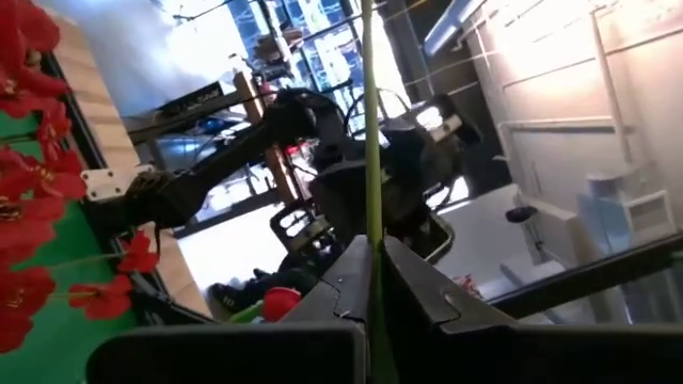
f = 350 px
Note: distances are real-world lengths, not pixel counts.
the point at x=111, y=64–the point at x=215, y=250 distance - 4.5 feet
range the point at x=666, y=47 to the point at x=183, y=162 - 10.2 feet
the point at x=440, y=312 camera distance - 0.2 feet
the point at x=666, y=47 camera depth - 6.7 feet
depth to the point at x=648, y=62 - 7.2 feet
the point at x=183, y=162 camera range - 7.6 feet
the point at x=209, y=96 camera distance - 8.1 feet
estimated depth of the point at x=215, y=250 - 8.2 feet
